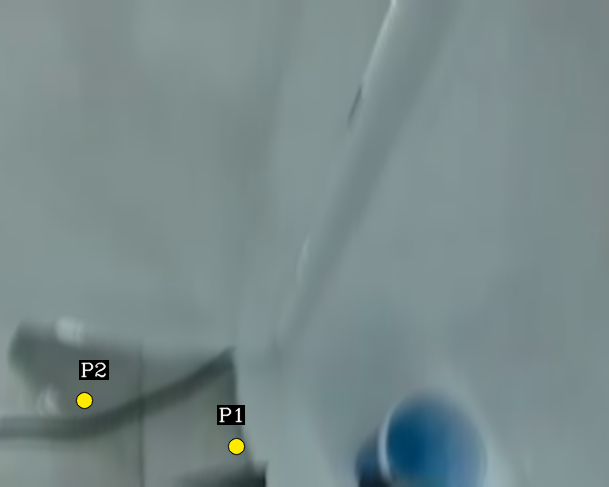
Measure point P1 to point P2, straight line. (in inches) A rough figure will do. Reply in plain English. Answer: 6 in or so.
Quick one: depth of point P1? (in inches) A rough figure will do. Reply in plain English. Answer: 11 in from the camera.
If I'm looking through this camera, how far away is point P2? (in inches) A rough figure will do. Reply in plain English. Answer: That's 11 in.
